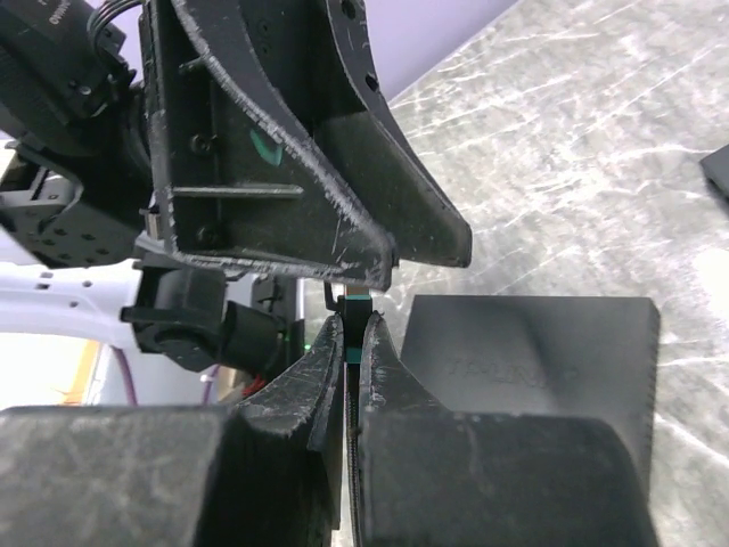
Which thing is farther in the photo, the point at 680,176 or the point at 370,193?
the point at 680,176

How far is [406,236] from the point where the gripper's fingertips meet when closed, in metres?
0.034

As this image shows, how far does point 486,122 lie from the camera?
401 mm

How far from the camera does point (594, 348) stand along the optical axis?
241mm

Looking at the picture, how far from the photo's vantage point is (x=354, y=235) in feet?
0.380

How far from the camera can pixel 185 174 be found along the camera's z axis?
14.1cm

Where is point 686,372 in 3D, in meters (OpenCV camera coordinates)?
(0.163, 0.053, 0.231)

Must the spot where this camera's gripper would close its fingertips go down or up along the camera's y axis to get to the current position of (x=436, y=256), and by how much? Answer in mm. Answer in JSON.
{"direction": "up", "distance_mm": 23}

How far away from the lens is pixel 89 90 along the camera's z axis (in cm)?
18.1

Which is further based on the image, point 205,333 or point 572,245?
point 205,333

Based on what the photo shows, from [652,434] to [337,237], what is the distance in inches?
8.03

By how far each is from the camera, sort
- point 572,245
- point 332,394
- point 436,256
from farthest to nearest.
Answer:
point 572,245, point 436,256, point 332,394

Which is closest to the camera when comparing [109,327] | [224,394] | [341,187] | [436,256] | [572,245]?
[341,187]

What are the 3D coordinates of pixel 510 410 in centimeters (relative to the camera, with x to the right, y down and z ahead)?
(8.0, 8.1, 25.8)

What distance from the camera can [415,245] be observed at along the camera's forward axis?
5.88 inches

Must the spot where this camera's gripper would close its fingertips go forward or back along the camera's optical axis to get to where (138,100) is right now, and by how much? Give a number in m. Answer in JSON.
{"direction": "forward", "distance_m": 0.045}

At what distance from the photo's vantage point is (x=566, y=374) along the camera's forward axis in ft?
0.805

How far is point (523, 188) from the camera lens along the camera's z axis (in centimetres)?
34.6

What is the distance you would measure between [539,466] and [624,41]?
15.80 inches

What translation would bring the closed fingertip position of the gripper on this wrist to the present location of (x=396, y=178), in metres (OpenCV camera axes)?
(0.013, -0.050, 0.001)

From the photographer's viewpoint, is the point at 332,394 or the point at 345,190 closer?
the point at 332,394

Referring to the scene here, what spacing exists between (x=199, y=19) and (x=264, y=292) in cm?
40.2

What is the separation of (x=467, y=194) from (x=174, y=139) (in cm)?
28.4

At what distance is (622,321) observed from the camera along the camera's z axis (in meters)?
0.237

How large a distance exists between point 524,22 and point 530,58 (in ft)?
0.172

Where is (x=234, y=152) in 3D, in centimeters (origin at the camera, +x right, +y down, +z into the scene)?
(-4.4, -3.8, 14.2)

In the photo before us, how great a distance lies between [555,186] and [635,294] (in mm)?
102
